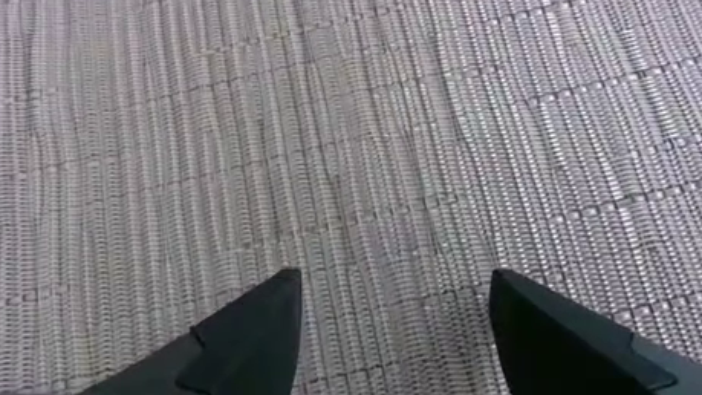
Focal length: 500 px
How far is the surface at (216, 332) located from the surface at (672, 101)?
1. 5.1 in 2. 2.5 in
1
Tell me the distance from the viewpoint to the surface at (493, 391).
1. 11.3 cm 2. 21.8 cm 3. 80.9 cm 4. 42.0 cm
1
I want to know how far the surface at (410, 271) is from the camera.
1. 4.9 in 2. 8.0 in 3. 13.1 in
1
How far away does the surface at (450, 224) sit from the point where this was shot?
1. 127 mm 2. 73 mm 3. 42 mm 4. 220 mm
1
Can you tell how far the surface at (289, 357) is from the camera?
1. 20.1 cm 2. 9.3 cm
2
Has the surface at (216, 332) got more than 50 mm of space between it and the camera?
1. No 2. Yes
2
